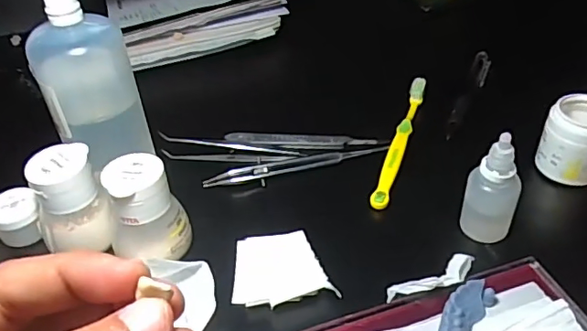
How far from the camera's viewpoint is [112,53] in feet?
1.145

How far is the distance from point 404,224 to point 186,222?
0.147m

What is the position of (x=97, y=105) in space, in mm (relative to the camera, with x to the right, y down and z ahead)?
(-131, -40, 354)

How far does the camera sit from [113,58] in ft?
1.151

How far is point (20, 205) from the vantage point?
1.140ft

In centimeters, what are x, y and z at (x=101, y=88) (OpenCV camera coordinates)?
(-12.8, -5.1, 35.1)

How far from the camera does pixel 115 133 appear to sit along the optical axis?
37.4 cm

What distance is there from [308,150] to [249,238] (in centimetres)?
10.2

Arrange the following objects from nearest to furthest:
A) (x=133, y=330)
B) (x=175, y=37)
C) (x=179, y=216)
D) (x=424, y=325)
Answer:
(x=133, y=330) → (x=424, y=325) → (x=179, y=216) → (x=175, y=37)

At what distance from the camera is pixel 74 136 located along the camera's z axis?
1.157 ft

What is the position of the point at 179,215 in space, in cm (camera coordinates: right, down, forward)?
(-7.2, 3.2, 33.6)

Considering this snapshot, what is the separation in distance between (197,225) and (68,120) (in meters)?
0.109

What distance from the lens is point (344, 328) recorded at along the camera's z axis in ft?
0.946

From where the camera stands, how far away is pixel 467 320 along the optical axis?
0.280m

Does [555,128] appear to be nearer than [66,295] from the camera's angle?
No

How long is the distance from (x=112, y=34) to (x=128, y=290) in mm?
240

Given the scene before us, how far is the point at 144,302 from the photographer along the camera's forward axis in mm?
148

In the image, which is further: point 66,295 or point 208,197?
point 208,197

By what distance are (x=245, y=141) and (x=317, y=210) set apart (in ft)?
0.296

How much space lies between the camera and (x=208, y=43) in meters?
0.538

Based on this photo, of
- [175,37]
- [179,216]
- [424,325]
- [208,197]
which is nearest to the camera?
[424,325]

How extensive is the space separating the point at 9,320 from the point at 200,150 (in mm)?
266

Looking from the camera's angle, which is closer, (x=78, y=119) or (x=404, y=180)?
(x=78, y=119)
